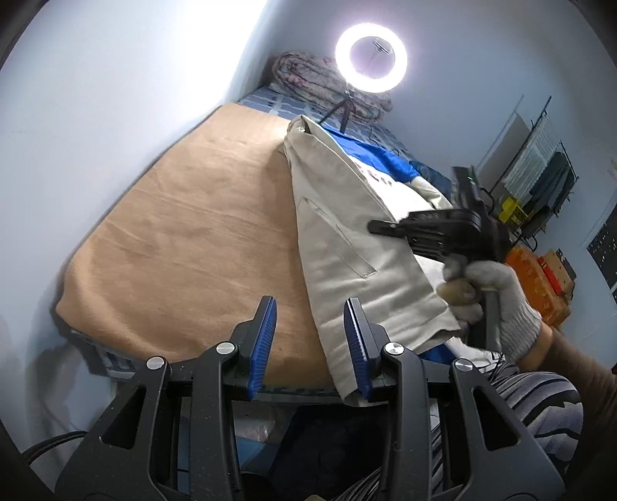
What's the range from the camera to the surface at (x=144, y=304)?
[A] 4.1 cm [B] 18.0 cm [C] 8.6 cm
[B]
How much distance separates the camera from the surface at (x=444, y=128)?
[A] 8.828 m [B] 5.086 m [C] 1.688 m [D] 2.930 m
[C]
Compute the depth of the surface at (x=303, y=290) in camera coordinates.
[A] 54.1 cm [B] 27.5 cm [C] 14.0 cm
[B]
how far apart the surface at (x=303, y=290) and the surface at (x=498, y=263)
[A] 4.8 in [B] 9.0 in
[B]
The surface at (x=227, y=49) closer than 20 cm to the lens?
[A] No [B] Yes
[A]
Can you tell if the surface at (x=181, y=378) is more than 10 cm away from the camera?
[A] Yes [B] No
[B]
